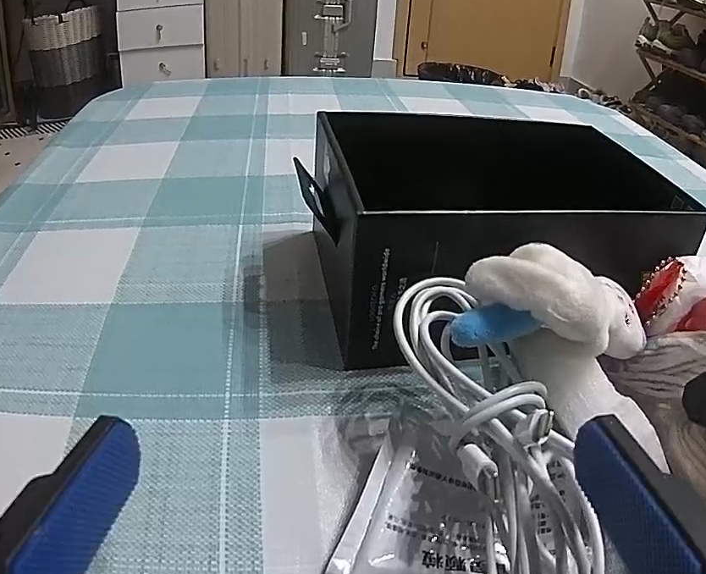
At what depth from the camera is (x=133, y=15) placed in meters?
1.620

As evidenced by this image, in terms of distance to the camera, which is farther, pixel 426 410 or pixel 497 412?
pixel 426 410

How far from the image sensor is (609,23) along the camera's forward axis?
205.0 centimetres

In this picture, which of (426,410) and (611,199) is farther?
(611,199)

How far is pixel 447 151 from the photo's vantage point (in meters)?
0.286

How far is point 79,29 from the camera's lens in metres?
1.617

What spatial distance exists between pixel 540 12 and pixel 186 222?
8.552 ft

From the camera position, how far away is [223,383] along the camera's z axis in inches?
8.01

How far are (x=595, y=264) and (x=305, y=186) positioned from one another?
5.13 inches

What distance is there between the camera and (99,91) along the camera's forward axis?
6.003ft

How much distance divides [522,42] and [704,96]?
1.157 metres

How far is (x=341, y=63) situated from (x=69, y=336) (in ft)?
6.085

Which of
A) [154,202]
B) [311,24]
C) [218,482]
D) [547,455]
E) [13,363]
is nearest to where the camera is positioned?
[547,455]

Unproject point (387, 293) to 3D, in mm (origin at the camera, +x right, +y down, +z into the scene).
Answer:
(13, 2, 194)

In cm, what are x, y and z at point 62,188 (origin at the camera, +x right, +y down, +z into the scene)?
(-21.5, -7.1, 33.7)

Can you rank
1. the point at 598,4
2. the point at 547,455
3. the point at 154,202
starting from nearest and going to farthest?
the point at 547,455 → the point at 154,202 → the point at 598,4

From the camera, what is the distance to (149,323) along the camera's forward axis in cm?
22.9

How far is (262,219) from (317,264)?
0.195 feet

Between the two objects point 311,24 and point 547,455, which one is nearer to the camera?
point 547,455

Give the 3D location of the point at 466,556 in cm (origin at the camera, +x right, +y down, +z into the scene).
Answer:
(3.4, 8.3, 14.1)

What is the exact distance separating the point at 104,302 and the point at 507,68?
2640 millimetres

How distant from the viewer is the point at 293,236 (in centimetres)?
30.1

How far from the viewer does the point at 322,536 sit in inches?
6.03
